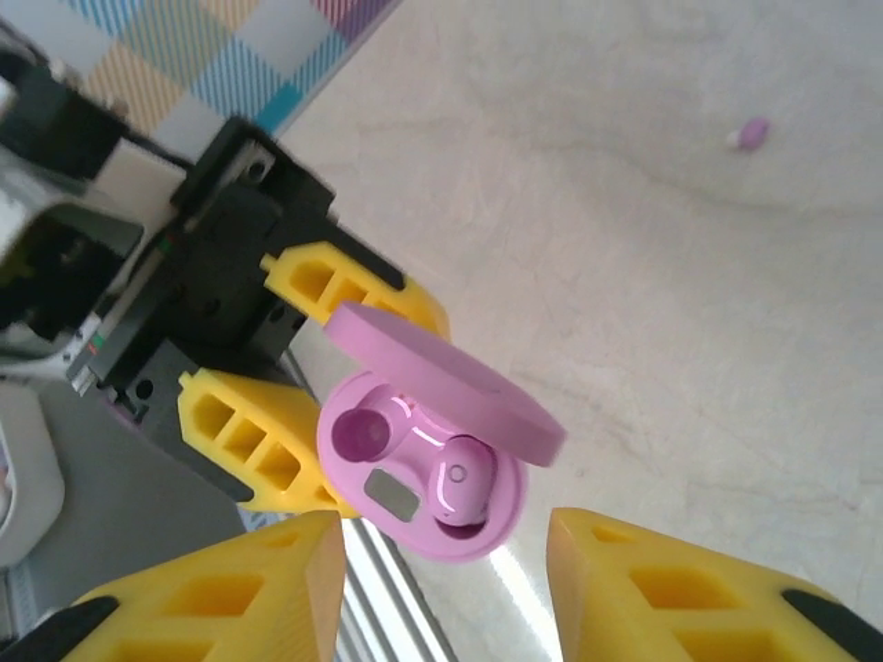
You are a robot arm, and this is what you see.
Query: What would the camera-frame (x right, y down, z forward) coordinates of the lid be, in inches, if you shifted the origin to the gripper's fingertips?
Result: [0.0, -1.1, 0.4]
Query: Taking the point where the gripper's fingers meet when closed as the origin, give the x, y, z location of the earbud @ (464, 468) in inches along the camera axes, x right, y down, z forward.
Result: [0.2, -0.1, 1.4]
